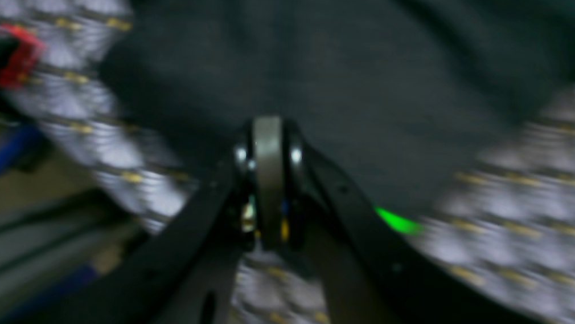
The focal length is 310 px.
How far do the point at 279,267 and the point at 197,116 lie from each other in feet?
0.323

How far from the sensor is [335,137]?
17.7 cm

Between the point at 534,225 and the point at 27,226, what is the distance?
0.367 metres

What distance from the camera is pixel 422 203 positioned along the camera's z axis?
183 millimetres

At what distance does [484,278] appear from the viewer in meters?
0.188

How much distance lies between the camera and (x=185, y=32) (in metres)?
0.168

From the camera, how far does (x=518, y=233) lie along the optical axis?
186mm

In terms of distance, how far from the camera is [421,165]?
0.594 feet

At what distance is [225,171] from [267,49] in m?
0.104

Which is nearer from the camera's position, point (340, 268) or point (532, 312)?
point (340, 268)

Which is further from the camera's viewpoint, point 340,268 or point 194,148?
point 194,148

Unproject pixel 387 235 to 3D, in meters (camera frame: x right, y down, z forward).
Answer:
(0.021, 0.016, 0.066)

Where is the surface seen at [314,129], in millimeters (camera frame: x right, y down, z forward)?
(15, -18, 176)

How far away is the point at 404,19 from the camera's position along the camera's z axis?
6.82 inches

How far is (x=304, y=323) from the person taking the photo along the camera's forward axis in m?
0.186

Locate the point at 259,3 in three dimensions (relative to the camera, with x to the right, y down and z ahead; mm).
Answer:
(-15, -86, 169)

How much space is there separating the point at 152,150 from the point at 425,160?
0.517 feet

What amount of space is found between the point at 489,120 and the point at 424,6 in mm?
74

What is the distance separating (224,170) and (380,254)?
0.050 metres

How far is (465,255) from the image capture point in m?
0.186
